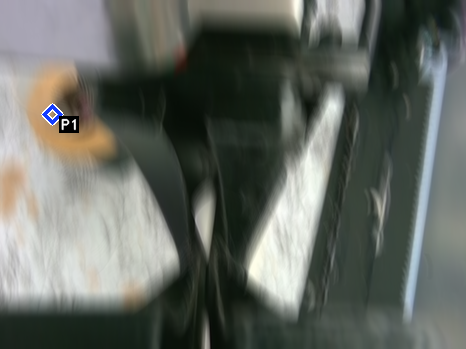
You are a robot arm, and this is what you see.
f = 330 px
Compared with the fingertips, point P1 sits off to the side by 17.2 centimetres to the left.
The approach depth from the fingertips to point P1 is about 23.2 centimetres.
